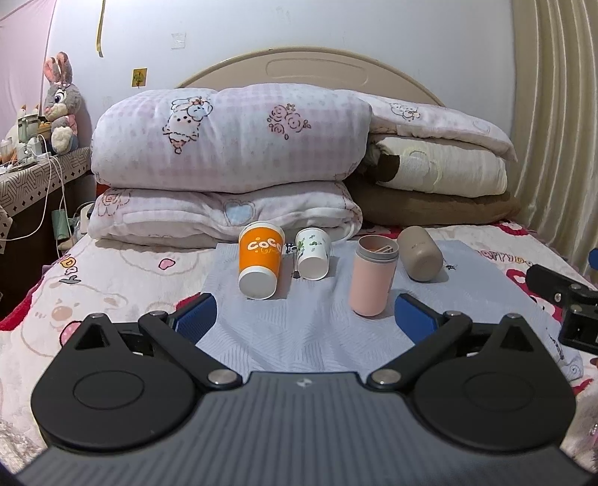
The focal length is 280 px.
Depth reading at the pink cup located at (x=370, y=275) (centimeters)?

36.5

In this photo, does the grey-blue cloth located at (x=305, y=321) lie less than 62 cm from the point the shot was taken from?

yes

Distance from the small white floral cup located at (x=314, y=253) to the grey-blue cloth located at (x=305, y=321) (centimeters)?

12.4

What's the distance to the small white floral cup located at (x=314, y=253) from the camera position (centimeters)?

46.8

Could you tell me how far apart the tan cup located at (x=421, y=253) and the pink cup located at (x=370, y=275) really are (centimeters)?

15.4

I want to know how far the tan cup located at (x=421, y=253) is from the camera. I need it in centimeters.

46.1

Measure the straight-line distance from pixel (x=105, y=131) to pixel (x=425, y=51). I need it in centimeters.

125.7

How far do you reckon pixel (x=395, y=224) is from pixel (x=254, y=376) (centimeters)?

74.2

